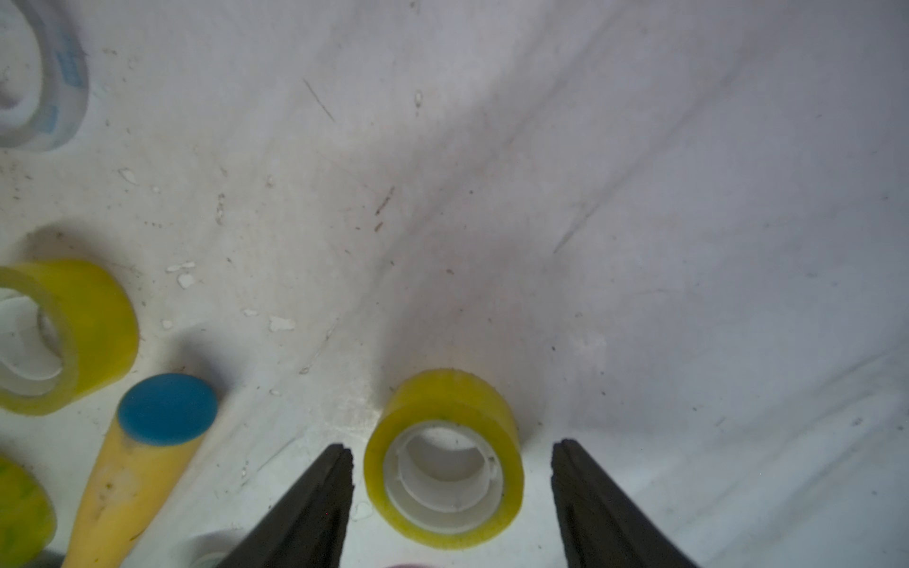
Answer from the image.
Prompt: how much do we translate the arm in the plane at right angles to the fingers to target the yellow roll at column 443, row 470
Give it in m. Roughly is fine.
Response: left: 0.00 m and down: 0.02 m

